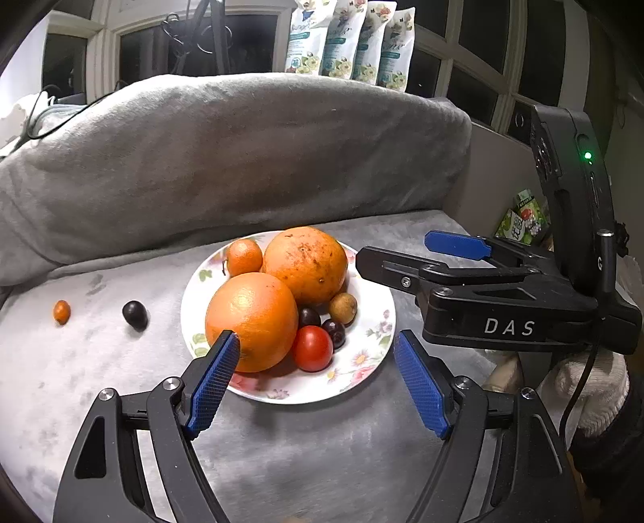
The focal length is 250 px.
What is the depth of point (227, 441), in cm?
13.4
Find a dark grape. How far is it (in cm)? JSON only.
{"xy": [135, 314], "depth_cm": 17.9}
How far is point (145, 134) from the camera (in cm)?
17.0
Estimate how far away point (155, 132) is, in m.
0.174
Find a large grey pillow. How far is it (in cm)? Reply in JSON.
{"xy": [240, 161], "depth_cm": 23.5}
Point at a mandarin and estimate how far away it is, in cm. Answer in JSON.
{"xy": [244, 256], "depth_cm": 20.9}
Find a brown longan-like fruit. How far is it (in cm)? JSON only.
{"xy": [343, 308], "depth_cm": 20.5}
